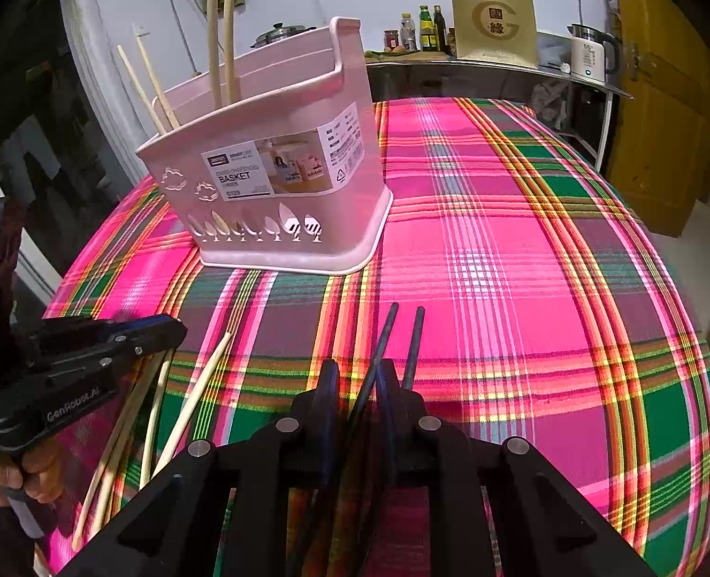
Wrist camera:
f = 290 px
point (176, 104) depth = 0.155m.
farther from viewpoint point (559, 130) vs point (373, 304) = Point (559, 130).
point (398, 100) vs point (561, 450) farther = Point (398, 100).
nearer item, point (404, 408) vs point (267, 303) = Point (404, 408).
